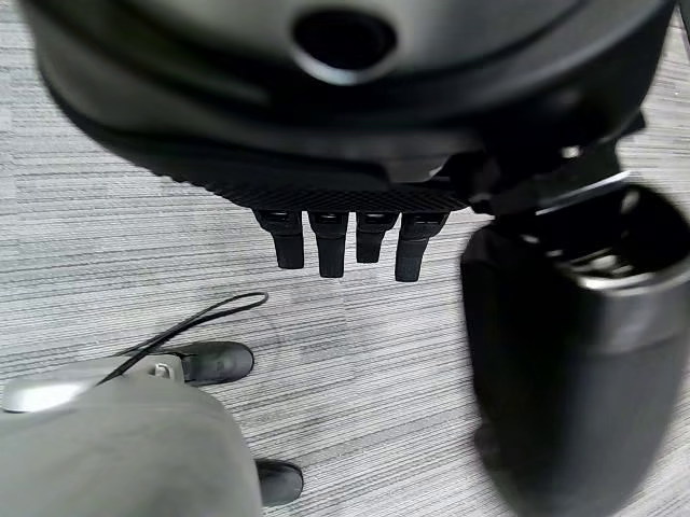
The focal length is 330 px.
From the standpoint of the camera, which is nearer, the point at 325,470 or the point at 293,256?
the point at 293,256

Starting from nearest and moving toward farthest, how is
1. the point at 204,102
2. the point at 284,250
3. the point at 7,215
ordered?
the point at 204,102 < the point at 284,250 < the point at 7,215

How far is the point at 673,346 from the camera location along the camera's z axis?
0.210 feet

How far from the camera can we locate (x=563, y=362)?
2.80 inches

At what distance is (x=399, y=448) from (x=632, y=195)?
661 millimetres

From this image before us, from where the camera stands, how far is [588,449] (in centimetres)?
7.2

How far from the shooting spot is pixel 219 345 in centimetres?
51.2

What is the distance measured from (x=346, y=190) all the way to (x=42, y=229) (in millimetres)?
618

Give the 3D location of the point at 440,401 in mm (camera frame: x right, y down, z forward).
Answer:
(160, 262, 661)

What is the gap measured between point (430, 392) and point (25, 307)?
0.681 metres

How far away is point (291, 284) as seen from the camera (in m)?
0.577

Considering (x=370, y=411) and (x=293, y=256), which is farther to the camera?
(x=370, y=411)

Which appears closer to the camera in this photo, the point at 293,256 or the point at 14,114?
the point at 293,256

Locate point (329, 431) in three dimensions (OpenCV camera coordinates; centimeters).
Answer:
(-5.7, 28.5, 58.4)

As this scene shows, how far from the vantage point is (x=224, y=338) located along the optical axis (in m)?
0.540

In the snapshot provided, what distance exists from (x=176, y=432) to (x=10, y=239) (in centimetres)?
52.7

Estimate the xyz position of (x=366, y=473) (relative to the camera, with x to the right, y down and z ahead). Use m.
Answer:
(0.009, 0.369, 0.599)

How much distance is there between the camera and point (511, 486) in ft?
0.303

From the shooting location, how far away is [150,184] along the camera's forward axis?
1.732 feet

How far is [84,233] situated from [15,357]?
19.9 cm

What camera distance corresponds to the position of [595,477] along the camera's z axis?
0.236 ft

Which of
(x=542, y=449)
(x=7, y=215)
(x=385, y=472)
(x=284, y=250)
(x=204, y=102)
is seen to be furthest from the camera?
(x=385, y=472)

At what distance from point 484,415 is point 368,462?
59.4 centimetres
